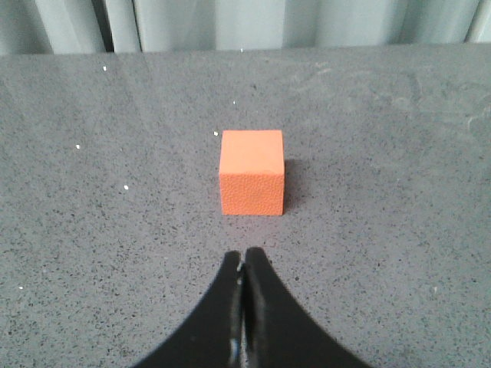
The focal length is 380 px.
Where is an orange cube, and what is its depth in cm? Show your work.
Location: (251, 159)
Edge pixels: (252, 130), (252, 215)
Size in pixels = 215 − 130 = 85 px
True size ≈ 8.3 cm
Depth = focal length × true size ÷ size in pixels = 380 × 8.3 ÷ 85 = 37.1 cm
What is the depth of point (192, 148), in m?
0.449
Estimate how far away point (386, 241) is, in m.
0.350
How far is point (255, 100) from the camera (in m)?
0.514
